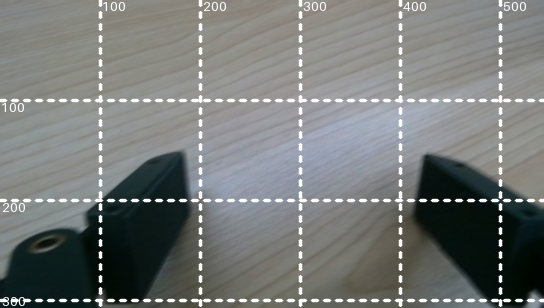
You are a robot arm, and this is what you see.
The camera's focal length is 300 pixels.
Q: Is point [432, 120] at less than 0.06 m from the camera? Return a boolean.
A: false
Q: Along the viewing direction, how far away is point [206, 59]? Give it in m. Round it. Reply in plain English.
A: Close to 0.14 m.
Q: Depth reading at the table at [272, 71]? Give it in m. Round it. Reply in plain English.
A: 0.14 m.
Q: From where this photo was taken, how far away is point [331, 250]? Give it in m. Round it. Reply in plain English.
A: 0.10 m or so.
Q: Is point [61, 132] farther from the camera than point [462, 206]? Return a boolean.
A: true
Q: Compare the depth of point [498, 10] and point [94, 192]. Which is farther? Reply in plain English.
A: Point [498, 10] sits farther back.
